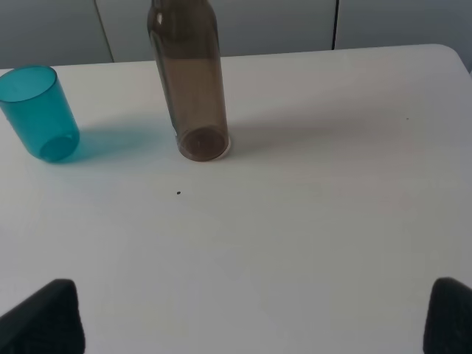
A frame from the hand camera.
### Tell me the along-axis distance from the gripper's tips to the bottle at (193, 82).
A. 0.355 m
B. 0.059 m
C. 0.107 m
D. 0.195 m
A.

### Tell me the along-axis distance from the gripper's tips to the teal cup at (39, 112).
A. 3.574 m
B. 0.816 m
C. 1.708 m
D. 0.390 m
D.

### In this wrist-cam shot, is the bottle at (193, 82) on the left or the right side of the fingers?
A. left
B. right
A.

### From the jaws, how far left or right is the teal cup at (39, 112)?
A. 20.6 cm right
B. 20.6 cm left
B.

